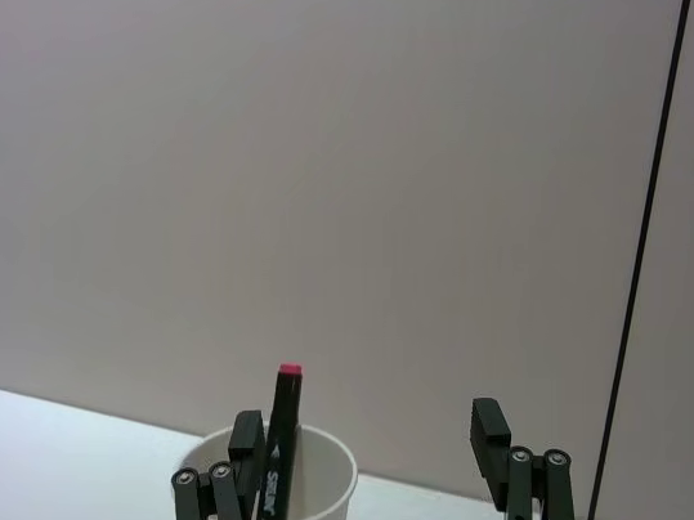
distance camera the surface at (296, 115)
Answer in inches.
The depth is 14.7 inches.
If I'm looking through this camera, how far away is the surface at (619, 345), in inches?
Around 13.3 inches.
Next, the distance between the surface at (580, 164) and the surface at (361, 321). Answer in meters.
approx 0.189 meters
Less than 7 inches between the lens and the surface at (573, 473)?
no
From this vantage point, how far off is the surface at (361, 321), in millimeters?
About 394 millimeters.
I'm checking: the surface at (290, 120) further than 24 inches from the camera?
no
